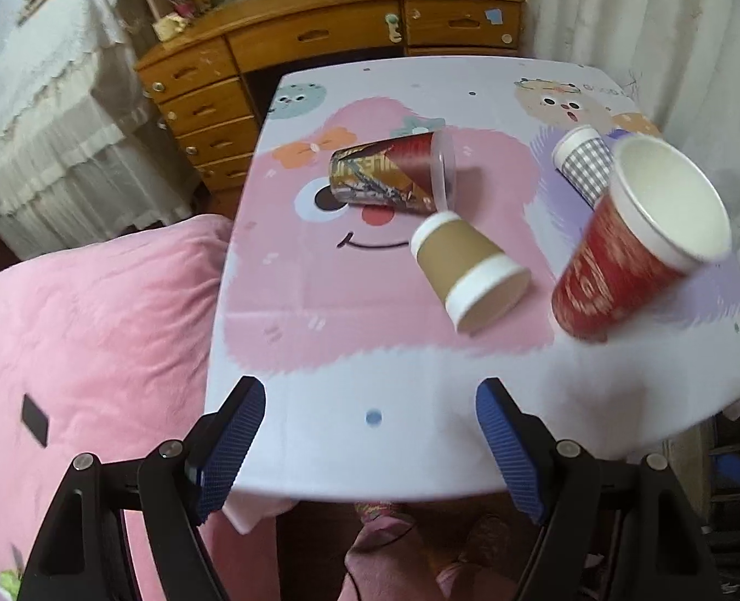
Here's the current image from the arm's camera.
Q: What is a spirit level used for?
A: A spirit level is used to check whether a surface is perfectly horizontal or vertical.
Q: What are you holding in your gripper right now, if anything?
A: Nothing; the gripper is empty.
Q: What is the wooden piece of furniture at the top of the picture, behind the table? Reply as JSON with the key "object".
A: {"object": "desk with drawers"}
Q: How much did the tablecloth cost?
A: I can't tell the tablecloth's price from a photo.
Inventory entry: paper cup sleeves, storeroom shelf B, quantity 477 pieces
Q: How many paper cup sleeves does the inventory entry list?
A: The entry lists 477 pieces.
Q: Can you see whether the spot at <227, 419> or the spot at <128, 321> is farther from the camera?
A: spot at <128, 321>
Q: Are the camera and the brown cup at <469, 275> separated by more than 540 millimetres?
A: No
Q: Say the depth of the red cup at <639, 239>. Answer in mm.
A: 145
